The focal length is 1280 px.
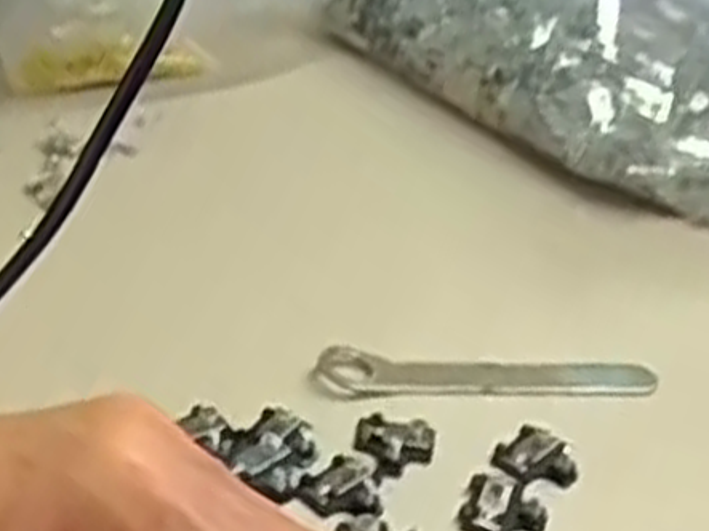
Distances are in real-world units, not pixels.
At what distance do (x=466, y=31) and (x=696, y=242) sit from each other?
0.489 feet

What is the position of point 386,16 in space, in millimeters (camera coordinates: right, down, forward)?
(16, -121, 625)

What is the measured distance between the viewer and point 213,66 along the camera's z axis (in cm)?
61.7

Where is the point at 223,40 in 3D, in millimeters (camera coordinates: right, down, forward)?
(-64, -109, 619)

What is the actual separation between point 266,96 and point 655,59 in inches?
7.11

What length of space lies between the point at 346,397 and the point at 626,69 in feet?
0.790

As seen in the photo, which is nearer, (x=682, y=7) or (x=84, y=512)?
(x=84, y=512)

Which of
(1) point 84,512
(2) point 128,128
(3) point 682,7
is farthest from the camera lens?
(3) point 682,7

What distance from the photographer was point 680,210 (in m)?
0.532

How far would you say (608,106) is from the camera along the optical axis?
1.818 feet

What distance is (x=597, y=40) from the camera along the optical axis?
0.591 metres

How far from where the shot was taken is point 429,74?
1.996 feet

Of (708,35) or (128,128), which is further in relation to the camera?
(708,35)

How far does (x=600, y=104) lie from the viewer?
557mm

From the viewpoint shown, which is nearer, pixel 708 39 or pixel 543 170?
pixel 543 170

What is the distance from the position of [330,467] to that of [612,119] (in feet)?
0.782

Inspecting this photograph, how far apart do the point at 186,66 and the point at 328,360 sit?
233mm

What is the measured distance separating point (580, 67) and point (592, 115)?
30 mm

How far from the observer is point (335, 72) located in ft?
1.998

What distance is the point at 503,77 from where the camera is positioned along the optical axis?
57.1cm

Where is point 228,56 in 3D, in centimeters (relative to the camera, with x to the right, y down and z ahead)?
(-6.2, -10.2, 62.2)

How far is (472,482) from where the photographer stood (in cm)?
38.8

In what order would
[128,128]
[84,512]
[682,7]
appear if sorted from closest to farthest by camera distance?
[84,512]
[128,128]
[682,7]
